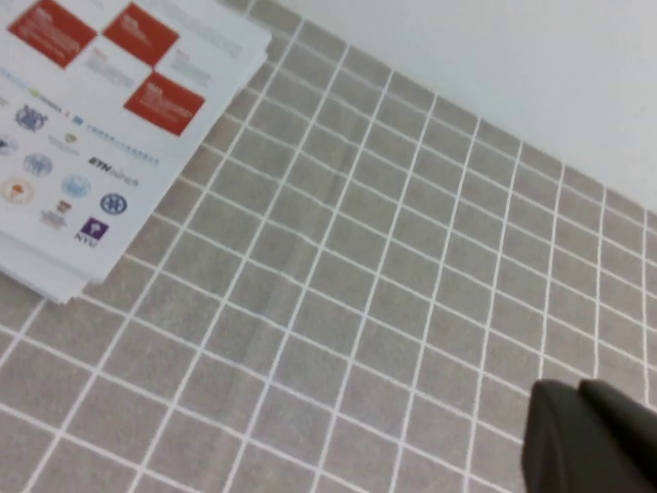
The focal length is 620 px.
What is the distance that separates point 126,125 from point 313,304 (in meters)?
0.182

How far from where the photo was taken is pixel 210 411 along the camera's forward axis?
14.76 inches

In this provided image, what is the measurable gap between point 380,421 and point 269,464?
0.081 meters

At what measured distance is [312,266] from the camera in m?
0.452

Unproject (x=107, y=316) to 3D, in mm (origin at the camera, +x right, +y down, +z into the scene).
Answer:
(-133, 35, 380)

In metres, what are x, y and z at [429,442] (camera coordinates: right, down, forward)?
(0.069, 0.121, 0.417)

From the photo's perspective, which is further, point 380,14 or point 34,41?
point 380,14

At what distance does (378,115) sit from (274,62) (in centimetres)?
10.0

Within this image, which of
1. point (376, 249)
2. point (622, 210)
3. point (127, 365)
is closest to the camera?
point (127, 365)

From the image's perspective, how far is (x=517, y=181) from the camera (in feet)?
1.889

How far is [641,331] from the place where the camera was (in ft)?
1.767

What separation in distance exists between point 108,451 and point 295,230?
0.197 m

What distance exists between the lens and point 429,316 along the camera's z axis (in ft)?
1.534

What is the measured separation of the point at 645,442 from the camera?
0.092 m

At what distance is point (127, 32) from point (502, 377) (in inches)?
15.10

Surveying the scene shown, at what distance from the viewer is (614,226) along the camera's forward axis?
594 millimetres

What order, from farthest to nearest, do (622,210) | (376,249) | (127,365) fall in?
(622,210) → (376,249) → (127,365)

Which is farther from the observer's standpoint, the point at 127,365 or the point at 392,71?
the point at 392,71

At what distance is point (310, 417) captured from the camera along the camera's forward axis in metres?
0.396

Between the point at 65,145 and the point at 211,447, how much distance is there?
8.63 inches

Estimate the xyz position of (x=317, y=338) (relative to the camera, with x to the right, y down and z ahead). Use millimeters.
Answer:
(-6, 54, 425)

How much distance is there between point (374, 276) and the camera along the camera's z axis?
0.467m

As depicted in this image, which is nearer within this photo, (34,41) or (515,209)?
(34,41)
